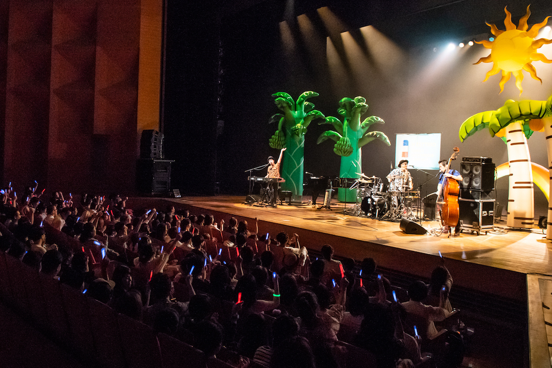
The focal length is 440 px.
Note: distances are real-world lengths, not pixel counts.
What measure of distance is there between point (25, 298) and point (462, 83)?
9939 mm

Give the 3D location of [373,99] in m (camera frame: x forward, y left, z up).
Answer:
(12.16, -2.67, 2.32)

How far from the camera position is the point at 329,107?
508 inches

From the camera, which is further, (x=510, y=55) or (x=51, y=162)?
(x=51, y=162)

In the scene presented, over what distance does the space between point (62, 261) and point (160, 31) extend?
9907 millimetres

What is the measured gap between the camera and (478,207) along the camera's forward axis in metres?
7.58

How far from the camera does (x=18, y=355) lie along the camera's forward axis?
9.38 ft

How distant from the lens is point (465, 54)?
33.7ft

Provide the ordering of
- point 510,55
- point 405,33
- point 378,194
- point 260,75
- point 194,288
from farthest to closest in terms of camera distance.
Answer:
point 260,75
point 405,33
point 378,194
point 510,55
point 194,288

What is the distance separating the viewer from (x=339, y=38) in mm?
12314

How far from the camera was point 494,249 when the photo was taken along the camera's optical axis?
227 inches

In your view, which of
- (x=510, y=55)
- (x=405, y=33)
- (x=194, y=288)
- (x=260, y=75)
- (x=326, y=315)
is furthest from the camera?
(x=260, y=75)

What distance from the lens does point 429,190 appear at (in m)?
11.0

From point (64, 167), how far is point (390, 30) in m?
9.32

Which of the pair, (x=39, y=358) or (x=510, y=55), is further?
(x=510, y=55)

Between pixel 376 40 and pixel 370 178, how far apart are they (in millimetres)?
4382

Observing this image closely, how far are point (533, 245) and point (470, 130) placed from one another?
263 centimetres

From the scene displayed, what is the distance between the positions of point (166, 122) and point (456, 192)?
8.80 m

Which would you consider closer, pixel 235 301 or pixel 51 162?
pixel 235 301

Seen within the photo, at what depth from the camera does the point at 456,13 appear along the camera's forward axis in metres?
9.84

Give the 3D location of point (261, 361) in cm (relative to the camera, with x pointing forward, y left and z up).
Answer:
(219, 7, -88)

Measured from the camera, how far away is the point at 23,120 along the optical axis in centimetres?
1185

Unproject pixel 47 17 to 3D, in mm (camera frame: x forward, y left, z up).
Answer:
(11855, 6225, 4543)
